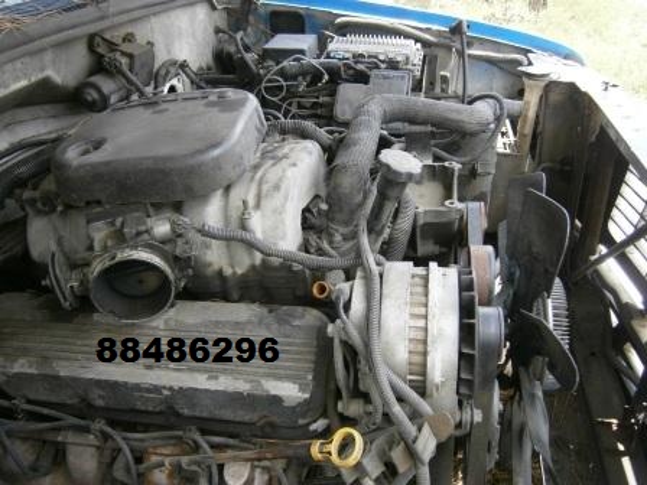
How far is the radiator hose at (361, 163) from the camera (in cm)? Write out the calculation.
Endpoints: (328, 244), (496, 101)
True size ≈ 33.0 cm
Apparent size = √((496 − 328)² + (244 − 101)²) = 221 px
Focal length ≈ 490 px
Distance from the camera = focal length × true size / apparent size = 490 × 33.0 / 221 = 73.2 cm
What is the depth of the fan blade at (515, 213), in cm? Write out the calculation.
Endpoints: (546, 176), (506, 245)
True size ≈ 13.3 cm
Apparent size = √((546 − 506)² + (245 − 176)²) = 80 px
Distance from the camera = focal length × true size / apparent size = 490 × 13.3 / 80 = 81.5 cm
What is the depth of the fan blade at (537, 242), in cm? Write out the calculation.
Endpoints: (550, 198), (526, 310)
True size ≈ 16.2 cm
Apparent size = √((550 − 526)² + (310 − 198)²) = 115 px
Distance from the camera = focal length × true size / apparent size = 490 × 16.2 / 115 = 69.0 cm
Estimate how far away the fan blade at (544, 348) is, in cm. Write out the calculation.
Endpoints: (517, 317), (579, 381)
True size ≈ 11.7 cm
Apparent size = √((579 − 517)² + (381 − 317)²) = 89 px
Distance from the camera = focal length × true size / apparent size = 490 × 11.7 / 89 = 64.4 cm
